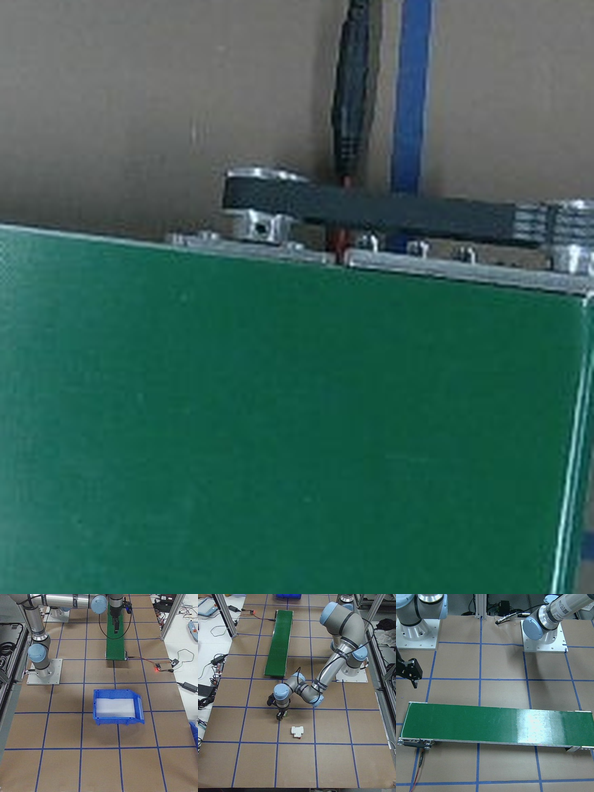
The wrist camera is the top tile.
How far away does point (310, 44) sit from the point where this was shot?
435mm
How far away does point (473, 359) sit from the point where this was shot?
363mm
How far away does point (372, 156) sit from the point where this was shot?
433mm
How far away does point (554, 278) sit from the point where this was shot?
361mm
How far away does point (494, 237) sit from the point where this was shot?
367mm
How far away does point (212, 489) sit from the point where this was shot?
365mm
